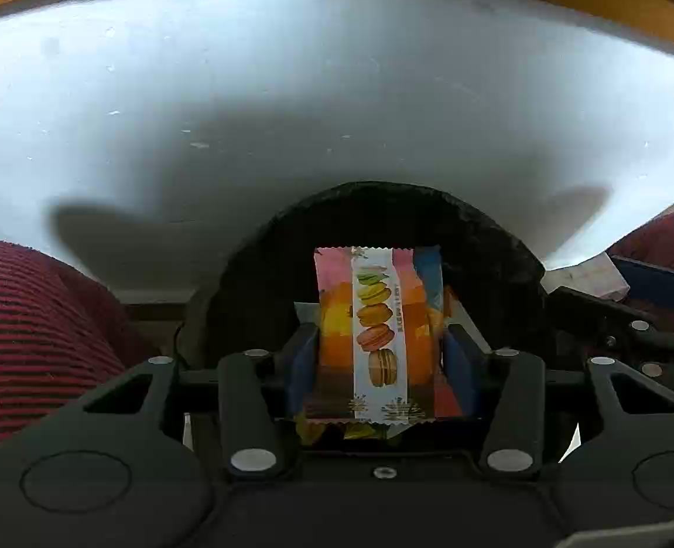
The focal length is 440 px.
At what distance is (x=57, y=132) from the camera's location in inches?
10.66

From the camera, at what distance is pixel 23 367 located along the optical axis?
160mm

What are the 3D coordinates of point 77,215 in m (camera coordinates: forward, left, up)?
(0.384, 0.265, 0.051)

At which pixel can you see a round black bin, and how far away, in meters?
[380,204], 0.357 meters

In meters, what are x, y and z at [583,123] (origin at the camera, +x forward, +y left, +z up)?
(0.322, -0.214, 0.128)

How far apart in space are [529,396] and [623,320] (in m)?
0.101

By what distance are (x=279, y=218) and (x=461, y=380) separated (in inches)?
9.53

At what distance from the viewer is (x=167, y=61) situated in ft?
0.761

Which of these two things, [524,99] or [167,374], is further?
[524,99]

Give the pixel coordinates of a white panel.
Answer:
(328,92)

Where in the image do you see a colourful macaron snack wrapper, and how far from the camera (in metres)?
(379, 327), 0.142 metres

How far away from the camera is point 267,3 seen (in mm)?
203

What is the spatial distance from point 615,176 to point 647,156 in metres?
0.046

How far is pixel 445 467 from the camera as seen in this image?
0.063 meters

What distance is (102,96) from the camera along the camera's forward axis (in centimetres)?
24.8

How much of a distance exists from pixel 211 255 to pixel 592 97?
420 millimetres

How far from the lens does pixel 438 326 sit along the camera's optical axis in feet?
0.460

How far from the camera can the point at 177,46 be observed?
222mm

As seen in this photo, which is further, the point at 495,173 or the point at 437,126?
the point at 495,173

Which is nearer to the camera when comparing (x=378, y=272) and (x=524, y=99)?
(x=378, y=272)
